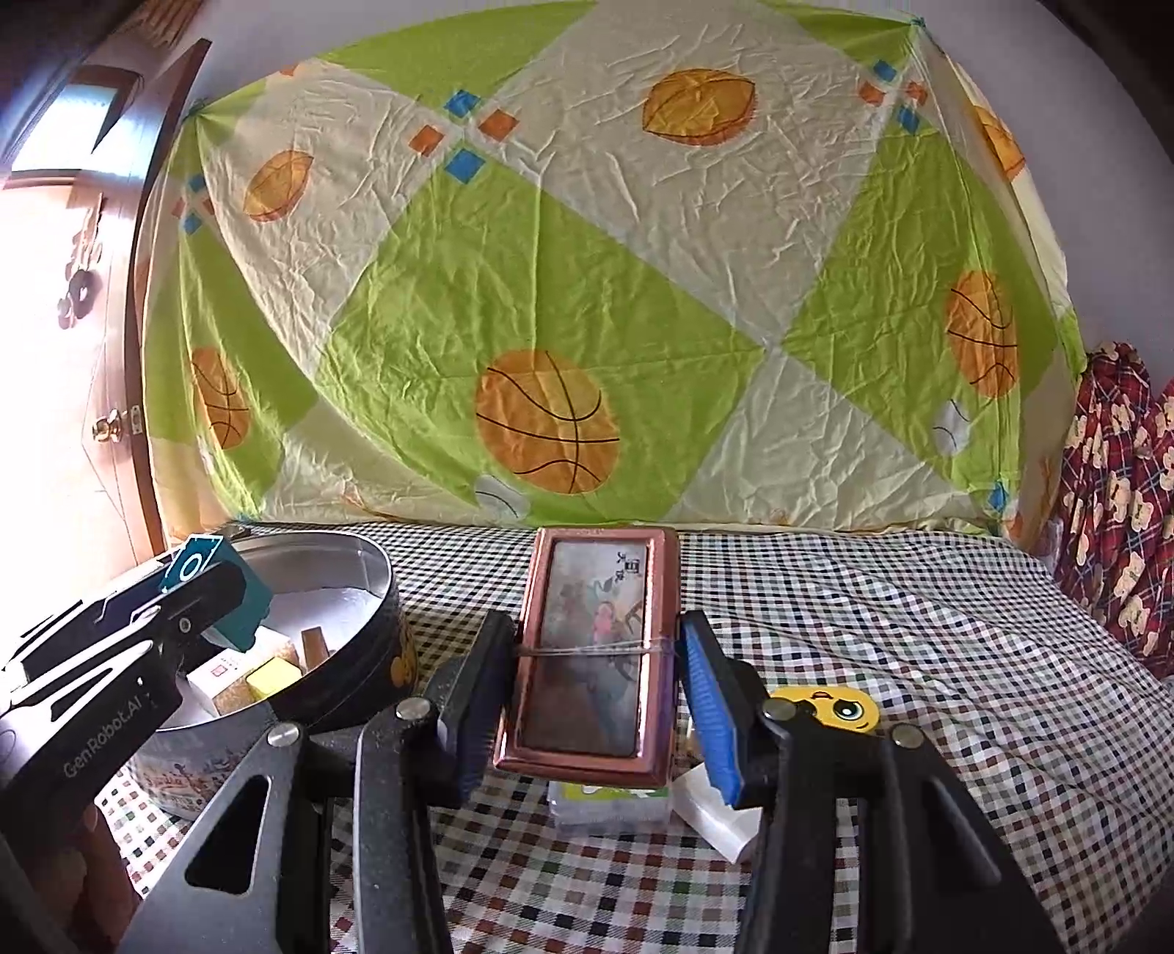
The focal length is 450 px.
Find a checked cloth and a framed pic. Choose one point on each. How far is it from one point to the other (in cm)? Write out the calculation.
Checked cloth: pixel (919, 625), depth ≈ 29.1 cm
Framed pic: pixel (591, 657), depth ≈ 10.8 cm
Difference in the image plane ≈ 27.7 cm
Depth difference = 29.1 - 10.8 = 18.3 cm
Straight-line distance = sqrt(difference in the image plane^2 + depth difference^2) = sqrt(27.7^2 + 18.3^2) = 33.2 cm
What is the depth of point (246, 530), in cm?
52.4
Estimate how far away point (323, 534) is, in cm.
34.8
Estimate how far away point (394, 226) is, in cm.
41.1
